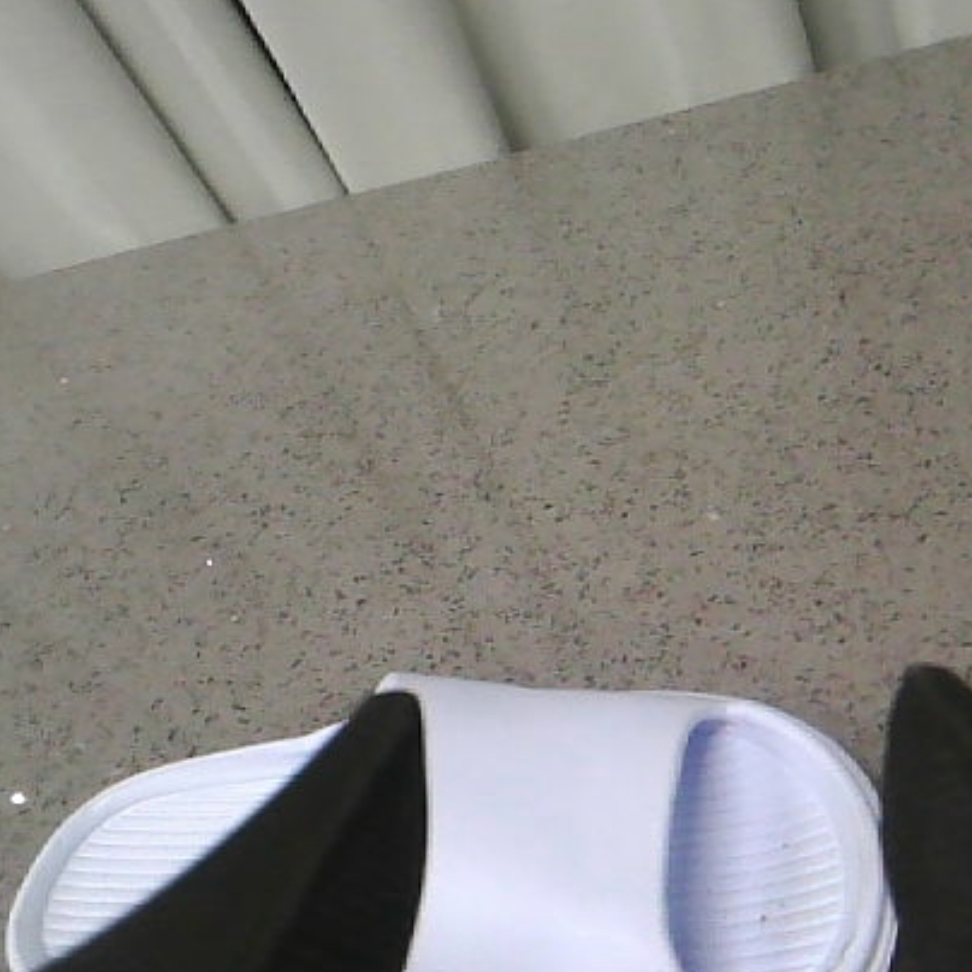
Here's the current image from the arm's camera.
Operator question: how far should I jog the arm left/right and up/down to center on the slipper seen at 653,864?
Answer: left by 0.0 centimetres, then down by 10.8 centimetres
